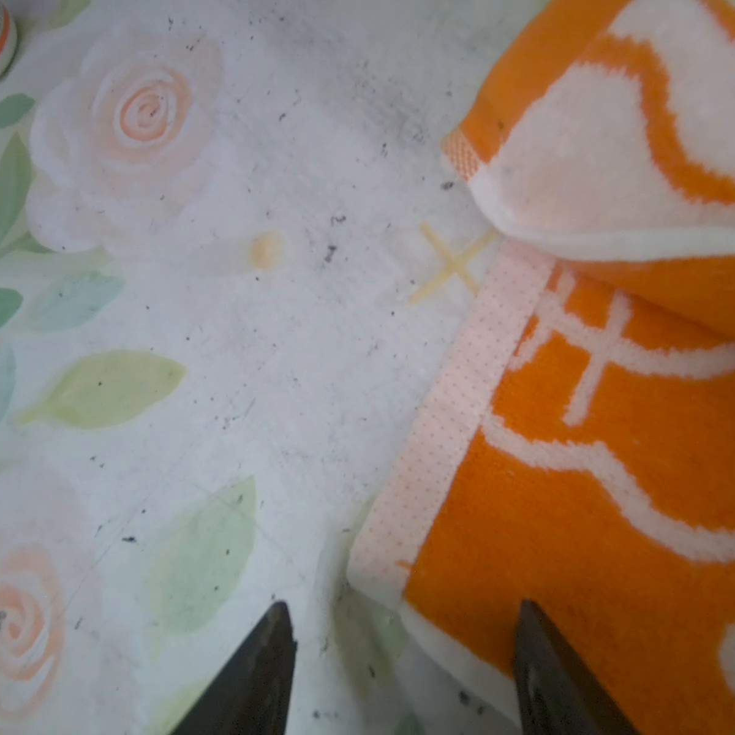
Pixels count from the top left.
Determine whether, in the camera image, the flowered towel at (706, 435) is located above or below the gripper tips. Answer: In the camera image, the flowered towel at (706, 435) is above the gripper tips.
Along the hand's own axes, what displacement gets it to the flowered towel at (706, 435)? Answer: The gripper should go 7.4 centimeters to the right, 3.4 centimeters up and 2.0 centimeters forward.
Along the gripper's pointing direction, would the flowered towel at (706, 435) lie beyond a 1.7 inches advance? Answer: No.
